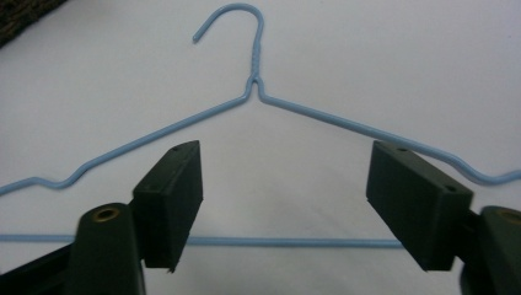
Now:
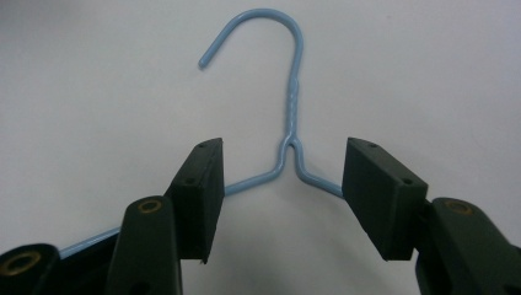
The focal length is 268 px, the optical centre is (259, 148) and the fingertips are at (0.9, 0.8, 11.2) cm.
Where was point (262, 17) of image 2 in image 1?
[237, 9]
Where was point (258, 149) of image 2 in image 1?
[232, 86]
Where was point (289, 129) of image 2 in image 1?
[253, 70]
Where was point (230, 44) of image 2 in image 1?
[215, 27]
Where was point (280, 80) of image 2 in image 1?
[248, 44]
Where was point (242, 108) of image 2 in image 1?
[222, 63]
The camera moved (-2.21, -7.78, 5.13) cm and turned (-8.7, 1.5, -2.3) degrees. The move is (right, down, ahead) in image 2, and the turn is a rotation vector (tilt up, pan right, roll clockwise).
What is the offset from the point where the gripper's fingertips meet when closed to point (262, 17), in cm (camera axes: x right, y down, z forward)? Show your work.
Match in image 1: (237, 9)
Lens distortion: small
With the camera's turn undone = (237, 9) rotated by (8.7, -1.5, 2.3) degrees = (234, -49)
Parallax in y = -49 - 17 = -66 px
Pixels from centre = -49 - 148 = -197 px
Depth = (focal length * move down - pixels from centre * move ahead) / parallax = (268 * (-7.78) - (-197) * 5.13) / (-66) = (-2085.04 - (-1010.61)) / (-66) = -1074.43 / (-66) = 16.3 cm
Right of the camera = (x - centre x) * depth / focal length = (262 - 259) * 16.3 / 268 = 0.2 cm
Down from the camera = (y - centre y) * depth / focal length = (17 - 148) * 16.3 / 268 = -8.0 cm
From the fingertips = (right, down, depth) - fingertips = (0.2, -8.0, 16.3) - (0.9, 0.8, 11.2) = (-0.7, -8.8, 5.1) cm
Between the fingers? no
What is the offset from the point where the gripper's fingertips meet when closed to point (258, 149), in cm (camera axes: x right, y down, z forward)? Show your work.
Match in image 1: (232, 86)
Lens distortion: small
With the camera's turn undone = (232, 86) rotated by (8.7, -1.5, 2.3) degrees = (227, 40)
Parallax in y = 40 - 149 = -109 px
Pixels from centre = 40 - 148 = -108 px
Depth = (focal length * move down - pixels from centre * move ahead) / parallax = (268 * (-7.78) - (-108) * 5.13) / (-109) = (-2085.04 - (-554.04)) / (-109) = -1531 / (-109) = 14.0 cm
Right of the camera = (x - centre x) * depth / focal length = (258 - 259) * 14.0 / 268 = -0.1 cm
Down from the camera = (y - centre y) * depth / focal length = (149 - 148) * 14.0 / 268 = 0.1 cm
From the fingertips = (right, down, depth) - fingertips = (-0.1, 0.1, 14.0) - (0.9, 0.8, 11.2) = (-1.0, -0.7, 2.8) cm
Between the fingers? no
